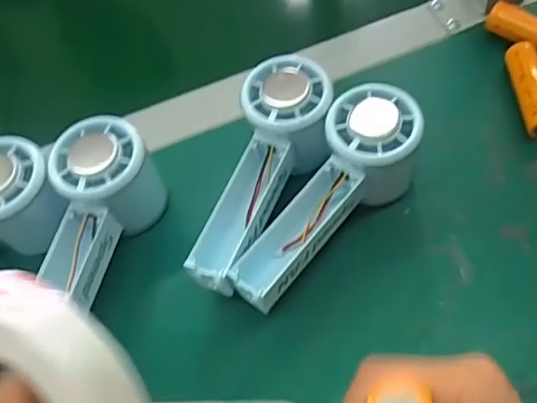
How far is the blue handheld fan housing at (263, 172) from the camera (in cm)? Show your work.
Endpoints: (306, 57), (228, 295)
Actual size: about 15.8 cm
Size in the image = sqrt((306 - 228)^2 + (295 - 57)^2) = 250 px
Focal length: about 540 px
Depth = focal length * actual size / size in the image = 540 * 15.8 / 250 = 34.1 cm
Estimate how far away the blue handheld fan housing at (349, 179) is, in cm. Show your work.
Endpoints: (402, 88), (265, 313)
Actual size: about 16.1 cm
Size in the image = sqrt((402 - 265)^2 + (313 - 88)^2) = 263 px
Depth = focal length * actual size / size in the image = 540 * 16.1 / 263 = 33.1 cm
